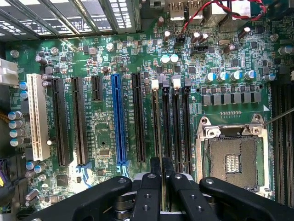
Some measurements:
Query: depth of the bare metal-framed processor socket at <232, 159>
I need it in millimeters. No need to be exact. Digits only.
Result: 191
Query: If I'm looking through this camera, how far away is the surface at <180, 144> (millimeters)? No need to be exact. Digits only.
Result: 189
Query: Of the two, the surface at <249, 11> and the surface at <291, 64>, which is closest to the camera?
Result: surface at <249, 11>
